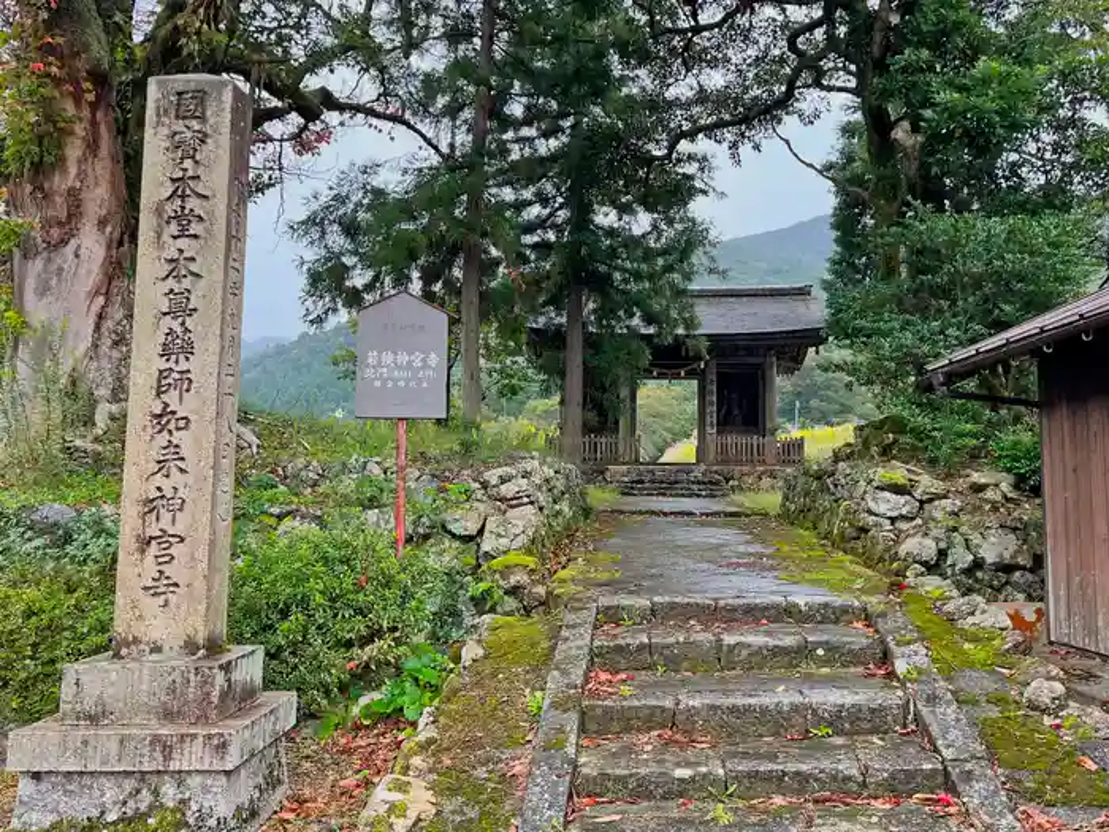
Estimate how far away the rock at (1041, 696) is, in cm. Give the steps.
Edges: (1022, 696), (1065, 696)
True size ~ 24.6 cm
Size in pixels = 1065 - 1022 = 43 px
Focal length ~ 740 px
Depth = focal length * true size / size in pixels = 740 * 24.6 / 43 = 423.3 cm
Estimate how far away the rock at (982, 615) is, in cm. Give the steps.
Edges: (960, 621), (1010, 627)
True size ~ 36.8 cm
Size in pixels = sqrt((1010 - 960)**2 + (627 - 621)**2) = 50 px
Depth = focal length * true size / size in pixels = 740 * 36.8 / 50 = 544.6 cm
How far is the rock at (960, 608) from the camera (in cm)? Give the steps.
Edges: (937, 609), (989, 609)
True size ~ 38.9 cm
Size in pixels = 989 - 937 = 52 px
Depth = focal length * true size / size in pixels = 740 * 38.9 / 52 = 553.6 cm
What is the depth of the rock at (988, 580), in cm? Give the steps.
Edges: (974, 574), (1005, 583)
True size ~ 32.3 cm
Size in pixels = sqrt((1005 - 974)**2 + (583 - 574)**2) = 32 px
Depth = focal length * true size / size in pixels = 740 * 32.3 / 32 = 746.9 cm
